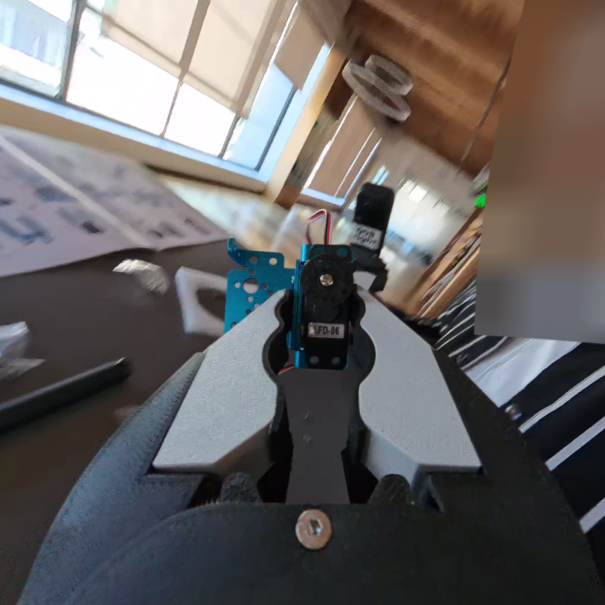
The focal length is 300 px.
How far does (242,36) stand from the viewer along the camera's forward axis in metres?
4.29

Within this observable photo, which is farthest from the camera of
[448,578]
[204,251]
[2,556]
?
[204,251]

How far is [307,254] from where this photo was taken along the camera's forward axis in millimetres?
140

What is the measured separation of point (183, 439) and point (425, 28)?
17.599 feet

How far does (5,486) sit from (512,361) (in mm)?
414

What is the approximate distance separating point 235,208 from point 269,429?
4986mm

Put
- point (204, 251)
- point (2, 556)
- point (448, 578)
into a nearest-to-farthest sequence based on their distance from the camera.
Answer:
point (448, 578) < point (2, 556) < point (204, 251)

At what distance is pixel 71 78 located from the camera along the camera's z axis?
3205 mm

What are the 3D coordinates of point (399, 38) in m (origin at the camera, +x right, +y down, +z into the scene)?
(1.561, -4.147, 4.896)

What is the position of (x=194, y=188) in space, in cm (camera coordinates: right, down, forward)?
(-150.0, -160.9, 450.6)

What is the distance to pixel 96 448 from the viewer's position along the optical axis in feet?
0.68

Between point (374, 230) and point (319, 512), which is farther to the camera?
point (374, 230)

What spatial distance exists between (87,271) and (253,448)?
36.1 centimetres

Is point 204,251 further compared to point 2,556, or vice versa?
point 204,251

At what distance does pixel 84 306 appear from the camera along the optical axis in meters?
0.30

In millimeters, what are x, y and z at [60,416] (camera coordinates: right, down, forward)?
(-163, 78, 214)

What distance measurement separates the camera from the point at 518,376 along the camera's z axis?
0.29 m

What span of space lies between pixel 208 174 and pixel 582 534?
562.3 cm

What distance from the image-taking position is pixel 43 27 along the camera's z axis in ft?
9.44

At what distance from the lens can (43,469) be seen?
7.31 inches

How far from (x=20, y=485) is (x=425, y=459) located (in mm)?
226

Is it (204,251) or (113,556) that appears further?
(204,251)

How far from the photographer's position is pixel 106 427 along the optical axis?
0.22 meters
